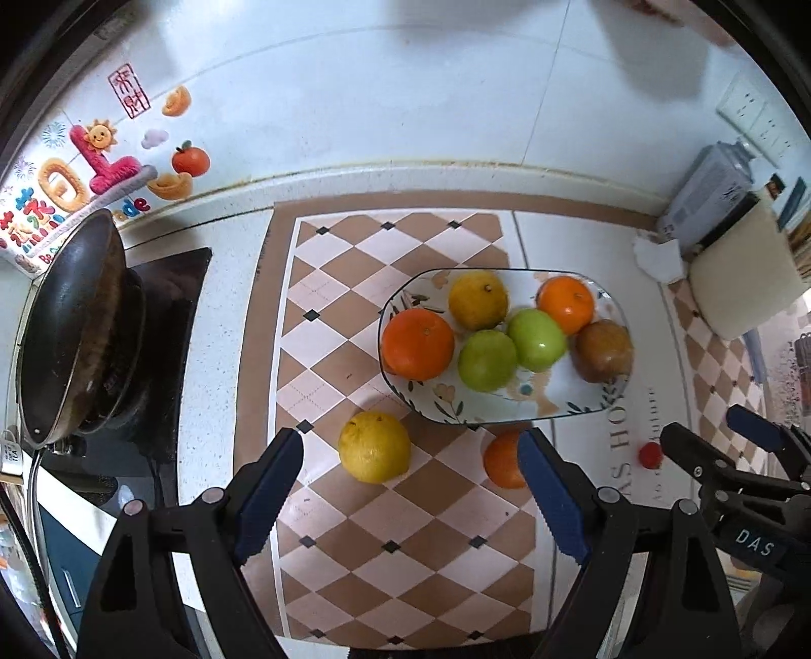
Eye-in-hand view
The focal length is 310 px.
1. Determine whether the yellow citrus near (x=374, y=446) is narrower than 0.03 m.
No
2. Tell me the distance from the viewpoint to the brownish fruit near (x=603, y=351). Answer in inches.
Around 9.5 in
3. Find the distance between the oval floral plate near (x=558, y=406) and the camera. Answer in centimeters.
Around 26.9 cm
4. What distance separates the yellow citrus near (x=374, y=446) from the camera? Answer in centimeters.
Around 22.6 cm
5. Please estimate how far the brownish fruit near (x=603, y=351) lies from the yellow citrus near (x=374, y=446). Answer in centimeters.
Around 21.5 cm
